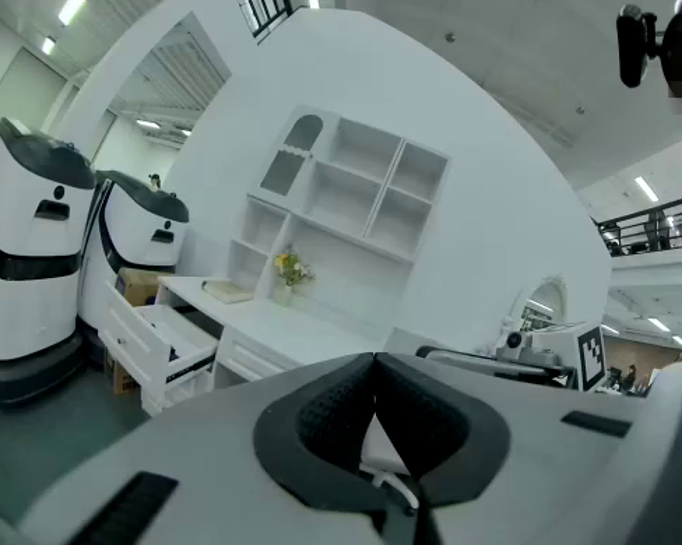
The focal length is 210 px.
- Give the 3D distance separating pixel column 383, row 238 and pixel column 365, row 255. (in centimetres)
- approximately 15.8 centimetres
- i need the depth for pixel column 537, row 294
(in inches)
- approximately 45.3 inches
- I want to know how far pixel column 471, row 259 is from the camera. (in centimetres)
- approximately 123.9 centimetres
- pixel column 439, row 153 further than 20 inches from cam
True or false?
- true
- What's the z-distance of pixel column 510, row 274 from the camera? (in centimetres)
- approximately 119.9 centimetres
